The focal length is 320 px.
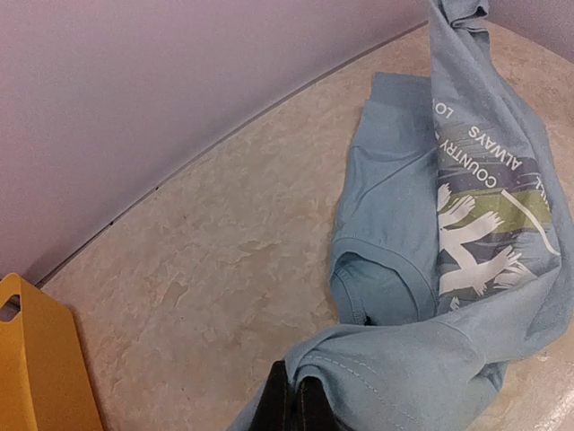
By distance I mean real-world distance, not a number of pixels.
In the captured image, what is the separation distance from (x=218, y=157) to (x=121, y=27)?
24.5cm

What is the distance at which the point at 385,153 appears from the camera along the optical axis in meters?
0.38

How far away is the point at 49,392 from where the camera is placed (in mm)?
239

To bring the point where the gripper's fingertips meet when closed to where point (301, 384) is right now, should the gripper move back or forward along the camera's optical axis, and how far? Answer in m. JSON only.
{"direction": "back", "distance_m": 0.017}

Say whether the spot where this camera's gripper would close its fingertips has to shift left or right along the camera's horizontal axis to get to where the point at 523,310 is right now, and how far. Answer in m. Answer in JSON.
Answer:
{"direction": "right", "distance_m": 0.182}

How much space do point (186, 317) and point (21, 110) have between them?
363 millimetres

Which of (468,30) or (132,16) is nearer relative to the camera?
(468,30)

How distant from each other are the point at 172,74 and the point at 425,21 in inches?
21.24

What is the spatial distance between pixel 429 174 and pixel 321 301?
191 millimetres

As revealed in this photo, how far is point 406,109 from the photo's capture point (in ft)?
1.34

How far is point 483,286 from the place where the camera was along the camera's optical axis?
0.814 ft

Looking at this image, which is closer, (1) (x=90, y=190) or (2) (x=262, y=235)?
(2) (x=262, y=235)

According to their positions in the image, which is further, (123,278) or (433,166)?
(123,278)

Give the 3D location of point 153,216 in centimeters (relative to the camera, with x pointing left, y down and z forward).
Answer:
(20.4, 0.1, 45.4)

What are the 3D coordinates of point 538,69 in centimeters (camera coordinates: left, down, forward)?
(-43.9, -25.6, 39.0)

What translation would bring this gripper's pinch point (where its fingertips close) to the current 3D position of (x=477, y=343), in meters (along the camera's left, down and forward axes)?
(-0.131, 0.038, 0.087)

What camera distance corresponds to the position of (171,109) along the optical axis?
447 mm

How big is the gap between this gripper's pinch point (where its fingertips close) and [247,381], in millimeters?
229

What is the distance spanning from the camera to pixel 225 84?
46.6cm

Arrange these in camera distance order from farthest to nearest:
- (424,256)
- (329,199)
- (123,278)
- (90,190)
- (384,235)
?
(90,190), (123,278), (329,199), (384,235), (424,256)

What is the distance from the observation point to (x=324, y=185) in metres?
0.39

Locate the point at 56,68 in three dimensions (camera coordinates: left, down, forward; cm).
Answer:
(30.4, -19.4, 30.8)

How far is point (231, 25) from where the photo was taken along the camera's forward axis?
404 mm

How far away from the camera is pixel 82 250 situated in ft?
1.54

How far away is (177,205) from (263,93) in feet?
0.77

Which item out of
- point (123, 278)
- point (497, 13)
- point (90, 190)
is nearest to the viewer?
point (123, 278)

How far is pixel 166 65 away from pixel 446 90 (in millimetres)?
371
